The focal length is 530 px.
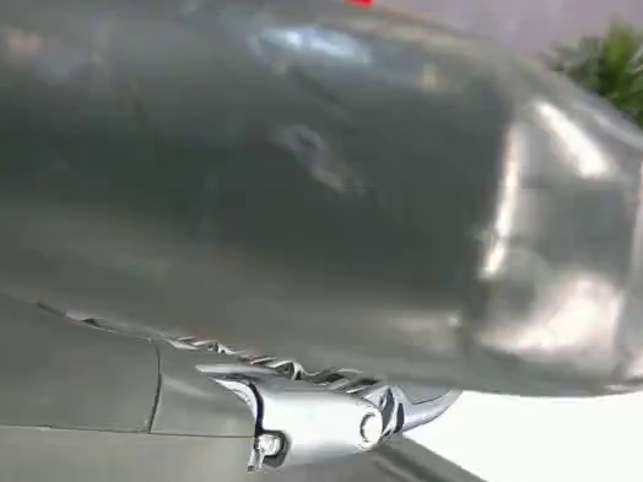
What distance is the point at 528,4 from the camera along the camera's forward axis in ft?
10.20

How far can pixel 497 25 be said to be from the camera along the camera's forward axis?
114.24 inches

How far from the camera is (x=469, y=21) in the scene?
2679 mm

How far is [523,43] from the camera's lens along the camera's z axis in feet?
10.46
